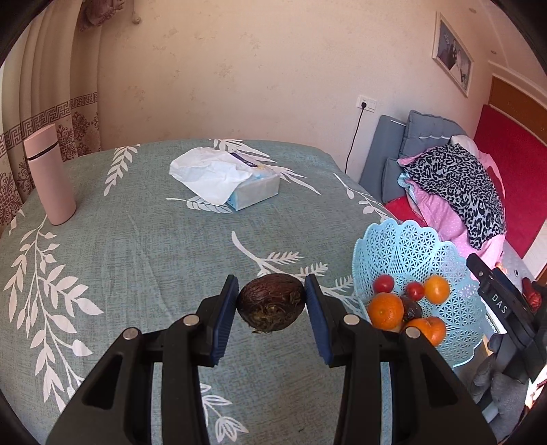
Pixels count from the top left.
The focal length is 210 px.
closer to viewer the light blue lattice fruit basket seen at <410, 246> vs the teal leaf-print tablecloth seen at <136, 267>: the teal leaf-print tablecloth
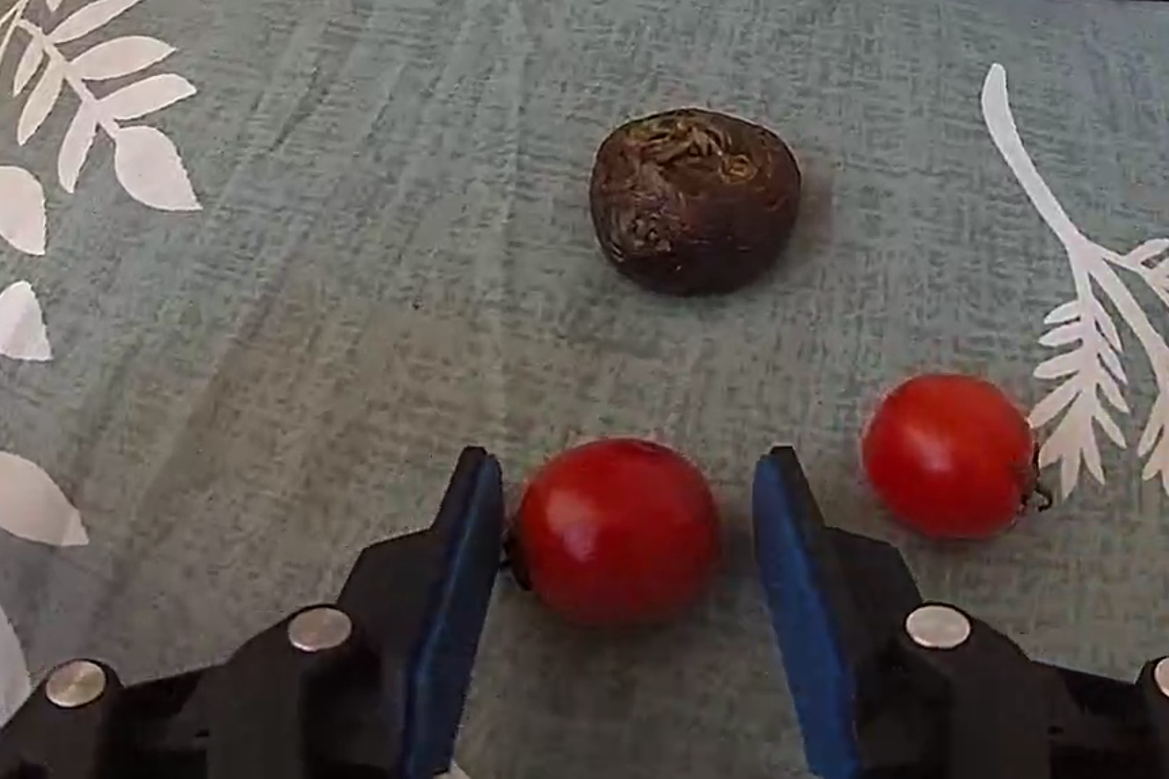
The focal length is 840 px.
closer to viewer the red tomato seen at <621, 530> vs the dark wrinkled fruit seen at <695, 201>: the red tomato
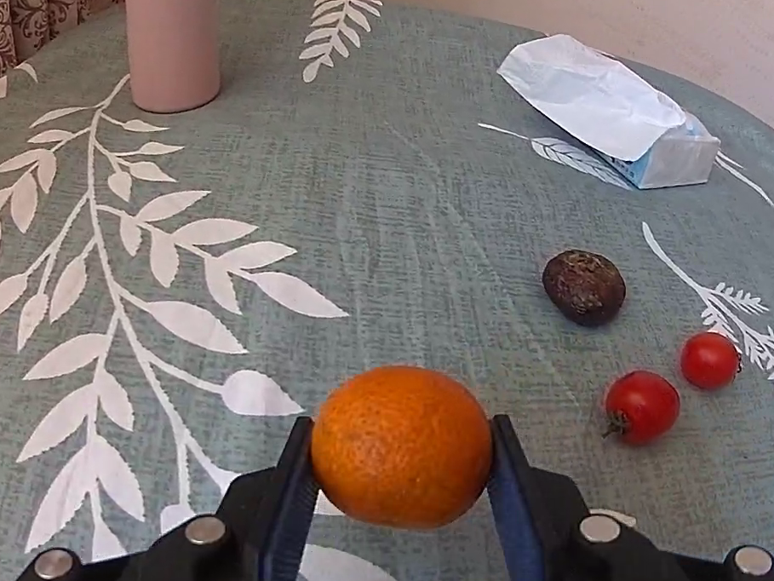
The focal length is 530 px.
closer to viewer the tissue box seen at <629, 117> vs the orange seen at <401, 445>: the orange
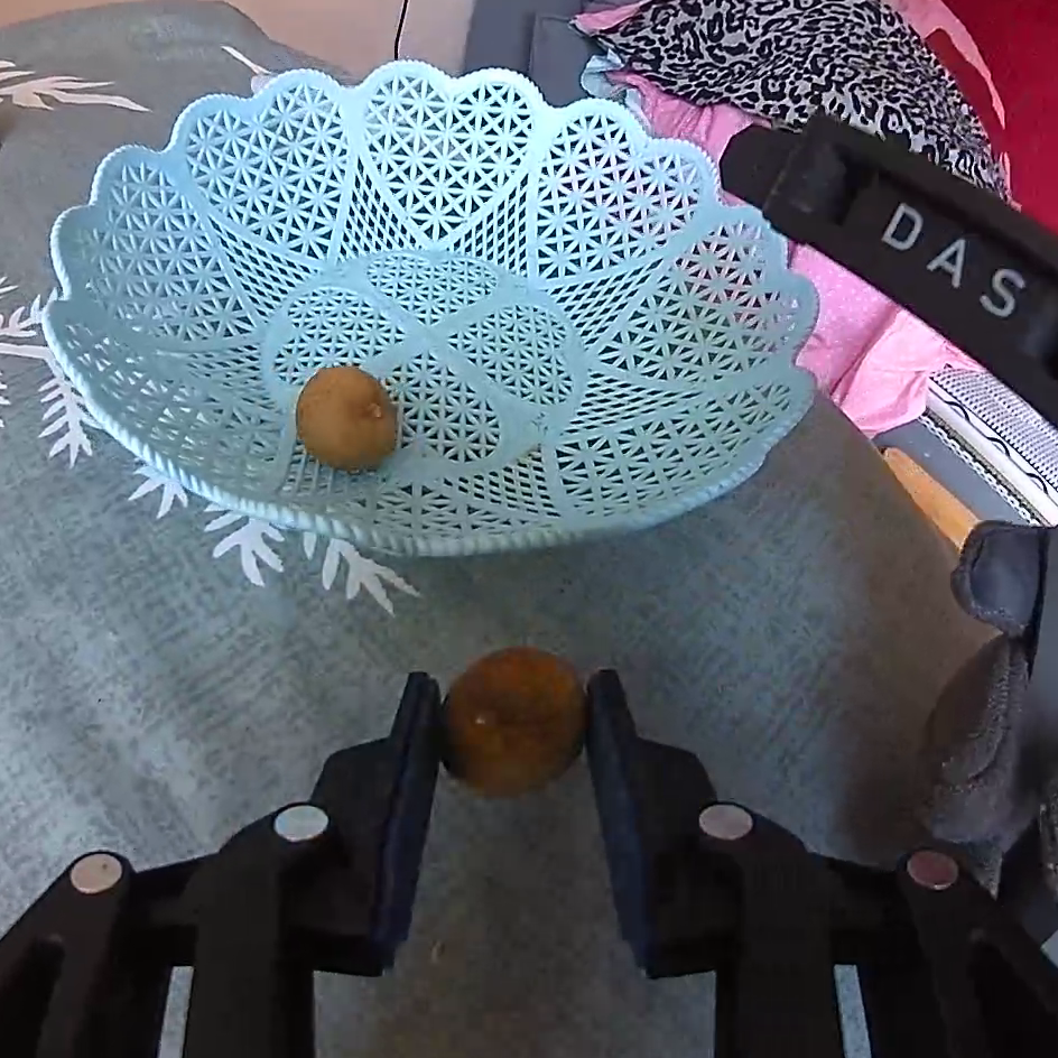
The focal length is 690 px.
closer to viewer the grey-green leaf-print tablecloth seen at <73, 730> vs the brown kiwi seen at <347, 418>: the grey-green leaf-print tablecloth
